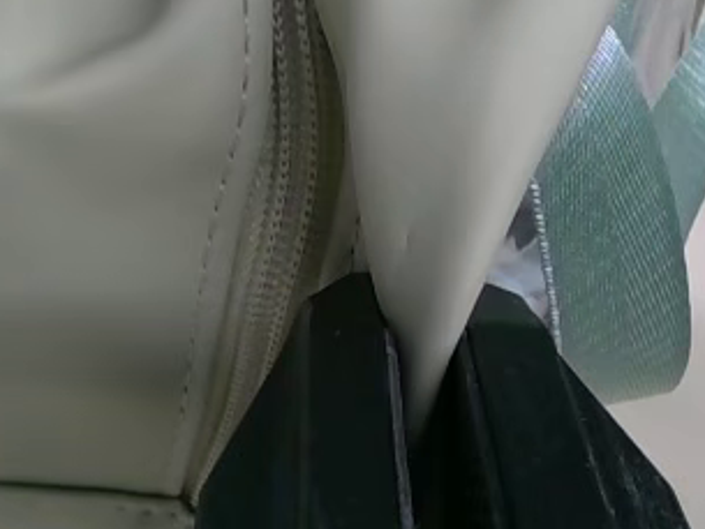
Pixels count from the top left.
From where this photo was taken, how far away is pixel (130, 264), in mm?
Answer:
Its depth is about 107 millimeters.
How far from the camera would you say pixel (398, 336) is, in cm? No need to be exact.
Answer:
8 centimeters.
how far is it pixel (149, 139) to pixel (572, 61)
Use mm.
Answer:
About 47 millimeters.
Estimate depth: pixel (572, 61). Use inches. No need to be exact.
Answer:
I'd say 3 inches.
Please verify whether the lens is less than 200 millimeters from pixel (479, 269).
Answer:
Yes.
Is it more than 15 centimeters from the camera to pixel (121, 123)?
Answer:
No.
